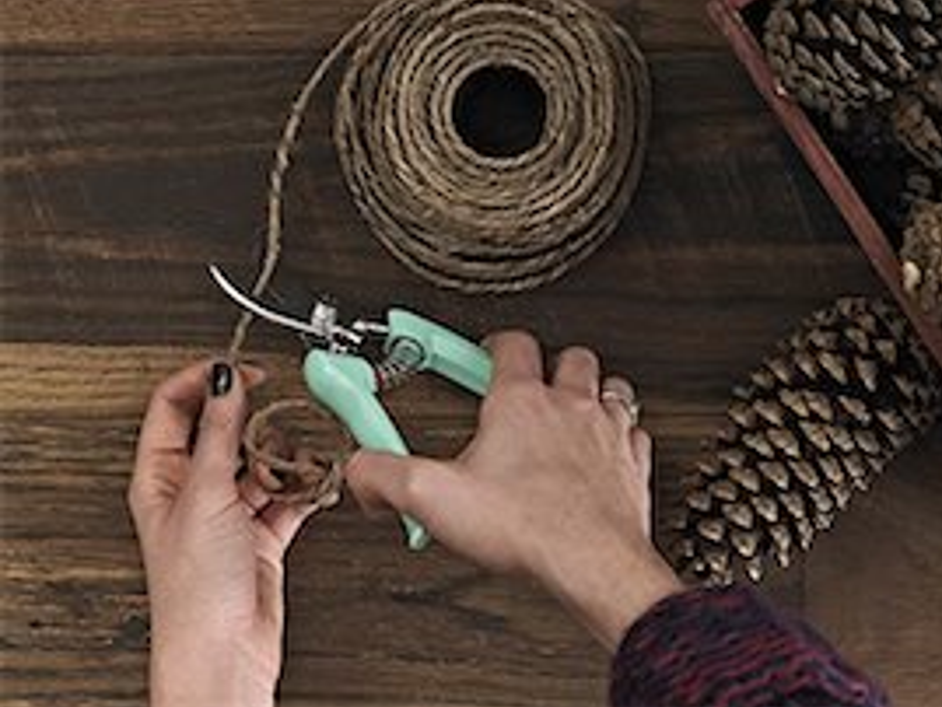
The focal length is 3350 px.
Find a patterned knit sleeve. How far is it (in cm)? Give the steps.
Location: (733, 659)
Endpoints: (621, 649), (884, 691)
Apparent size = sqrt((884 - 621)**2 + (691 - 649)**2) = 266 px
Actual size ~ 11.2 cm
Depth = focal length * actual size / apparent size = 3350 * 11.2 / 266 = 141.1 cm
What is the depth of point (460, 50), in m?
1.658
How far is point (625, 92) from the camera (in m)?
1.663
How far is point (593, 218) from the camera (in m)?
1.663
